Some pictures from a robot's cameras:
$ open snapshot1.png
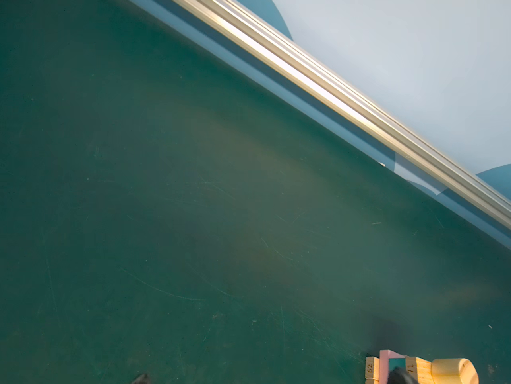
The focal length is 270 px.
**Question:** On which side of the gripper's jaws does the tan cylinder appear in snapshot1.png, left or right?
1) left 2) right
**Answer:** 2) right

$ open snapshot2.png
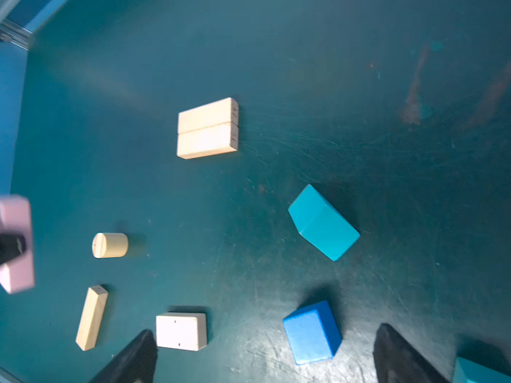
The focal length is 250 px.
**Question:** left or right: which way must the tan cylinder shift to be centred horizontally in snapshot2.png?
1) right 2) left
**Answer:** 1) right

